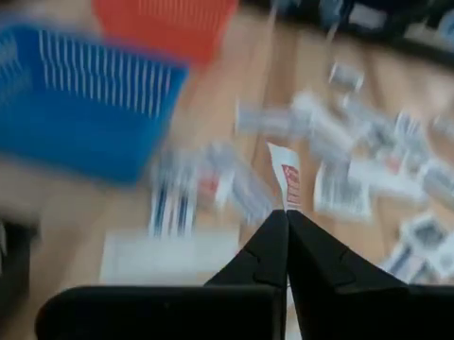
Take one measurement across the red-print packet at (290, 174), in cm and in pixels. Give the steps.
Physical span ≈ 2.2 cm
Edges: (276, 178), (299, 173)
Span in pixels = sqrt((299 - 276)^2 + (178 - 173)^2) = 24 px
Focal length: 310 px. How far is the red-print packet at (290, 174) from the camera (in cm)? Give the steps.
Distance from the camera = focal length * physical span / span in pixels = 310 * 2.2 / 24 = 28.4 cm
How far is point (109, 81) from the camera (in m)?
0.281
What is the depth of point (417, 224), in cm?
27.8
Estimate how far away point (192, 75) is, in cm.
36.3
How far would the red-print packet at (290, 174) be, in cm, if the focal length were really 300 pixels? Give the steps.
Distance from the camera = focal length * physical span / span in pixels = 300 * 2.2 / 24 = 27.5 cm
